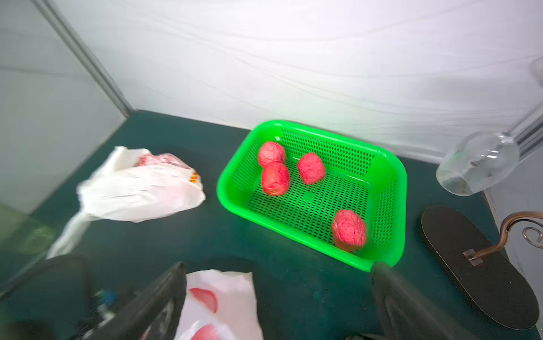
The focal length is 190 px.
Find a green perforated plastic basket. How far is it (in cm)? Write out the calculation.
Pixel: (393, 182)
Edge pixels: (237, 149), (405, 224)
Size in pixels = √((405 − 237)² + (224 − 149)²) = 184 px
Real size ≈ 37.8 cm
Depth = focal length × real size / size in pixels = 190 × 37.8 / 184 = 39.0 cm
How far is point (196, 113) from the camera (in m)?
0.674
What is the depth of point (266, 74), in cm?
49.4
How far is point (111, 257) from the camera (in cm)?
43.0
